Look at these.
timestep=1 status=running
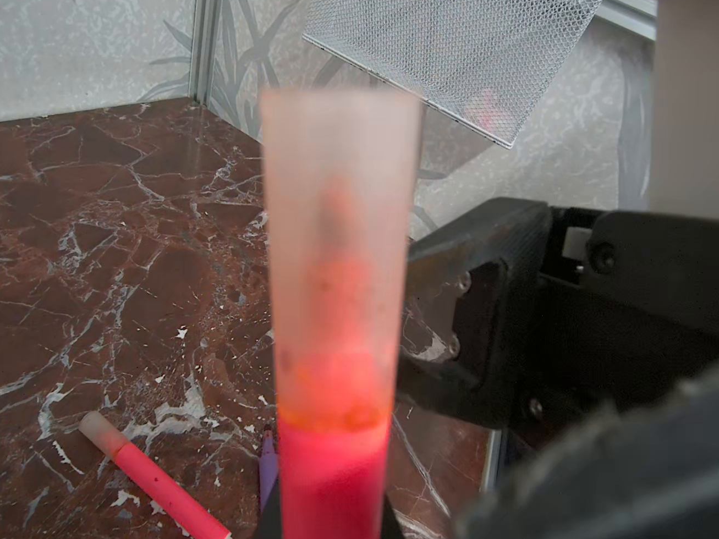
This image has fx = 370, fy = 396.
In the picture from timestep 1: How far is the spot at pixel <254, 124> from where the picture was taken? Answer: Roughly 30.6 inches.
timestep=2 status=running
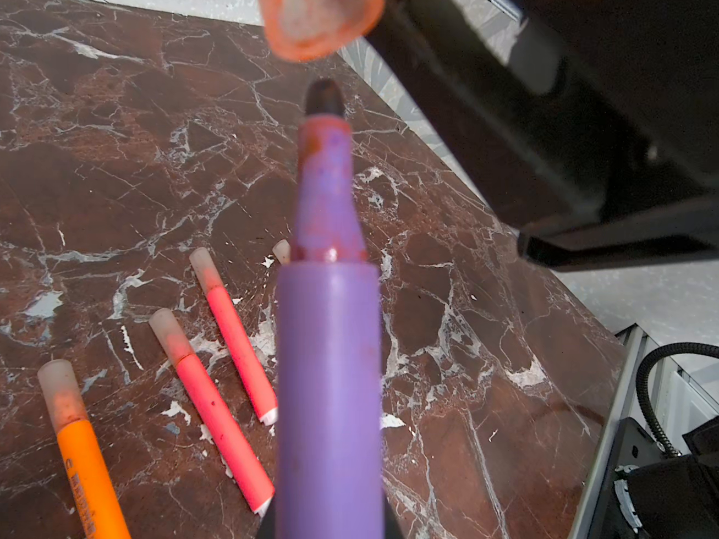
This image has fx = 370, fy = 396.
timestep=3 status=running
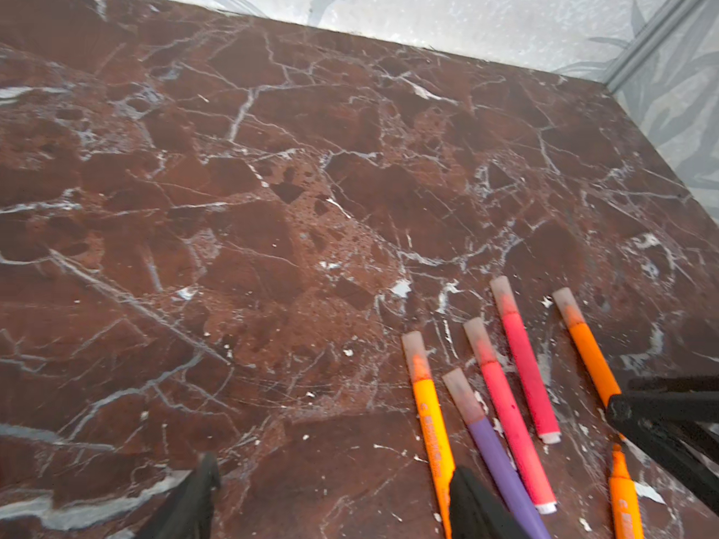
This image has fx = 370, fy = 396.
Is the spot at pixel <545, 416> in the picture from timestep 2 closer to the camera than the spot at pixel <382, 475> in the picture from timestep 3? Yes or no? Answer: No.
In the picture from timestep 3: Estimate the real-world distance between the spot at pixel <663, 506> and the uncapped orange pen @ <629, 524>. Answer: Roughly 2.3 inches.
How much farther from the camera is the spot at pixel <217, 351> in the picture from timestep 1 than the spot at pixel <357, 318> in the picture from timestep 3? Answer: 2.1 inches.
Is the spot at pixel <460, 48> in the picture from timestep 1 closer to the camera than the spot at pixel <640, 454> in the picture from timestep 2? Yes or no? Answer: No.
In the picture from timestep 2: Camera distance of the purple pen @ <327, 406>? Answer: Roughly 2.1 inches.
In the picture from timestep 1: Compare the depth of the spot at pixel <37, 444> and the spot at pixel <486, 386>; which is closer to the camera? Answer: The spot at pixel <486, 386>.
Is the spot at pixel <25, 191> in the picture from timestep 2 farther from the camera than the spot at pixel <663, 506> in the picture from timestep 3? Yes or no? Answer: No.
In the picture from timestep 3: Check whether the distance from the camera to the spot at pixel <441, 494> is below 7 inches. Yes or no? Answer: No.
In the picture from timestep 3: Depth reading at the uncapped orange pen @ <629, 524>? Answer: Roughly 10.7 inches.
